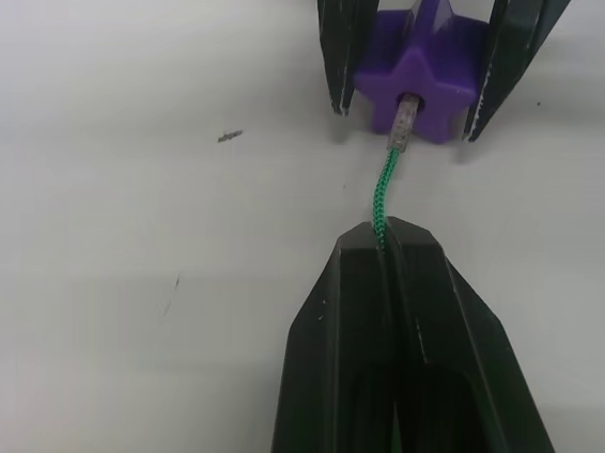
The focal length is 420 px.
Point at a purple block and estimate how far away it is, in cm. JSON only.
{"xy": [419, 65], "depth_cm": 10.3}
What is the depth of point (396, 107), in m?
0.115
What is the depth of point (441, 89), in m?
0.105
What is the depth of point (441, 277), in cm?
7.0
